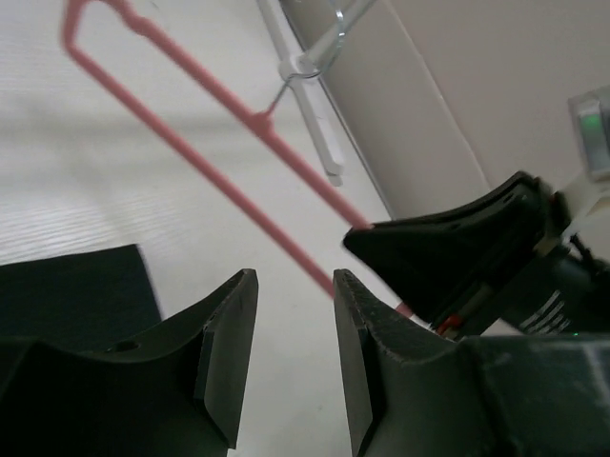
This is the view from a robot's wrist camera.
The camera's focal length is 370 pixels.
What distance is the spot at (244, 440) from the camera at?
325 mm from the camera.

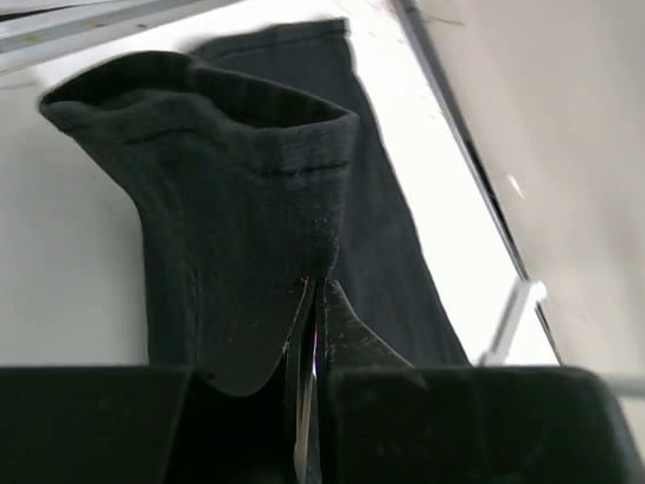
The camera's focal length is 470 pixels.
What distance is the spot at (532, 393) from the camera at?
33 mm from the camera.

